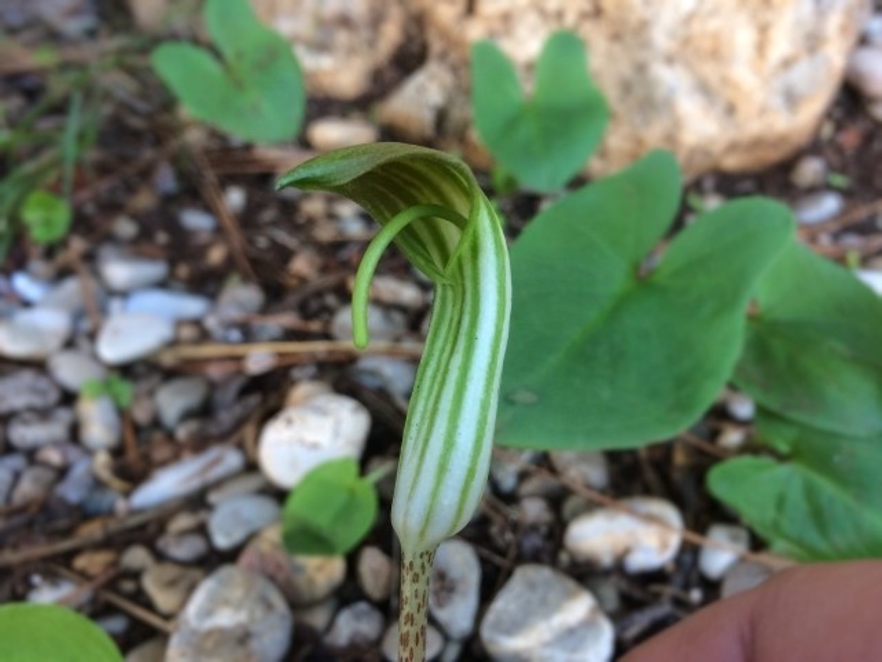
What distance is the heart-shaped green leaf at [629, 316] from the camera at? A rough figure will do. 36 cm
Compute the depth of the dead twig at [222, 211] in camera coordinates. A rough figure will do. 47 cm
Depth of the small white stone at [627, 535] from the viewer? A rough figure will do. 38 cm
How far off is the spot at [795, 142] from whoever took this picture? A rough figure will do. 48 cm
camera to the spot at [436, 208] distance pls
A rough figure will do. 26 cm
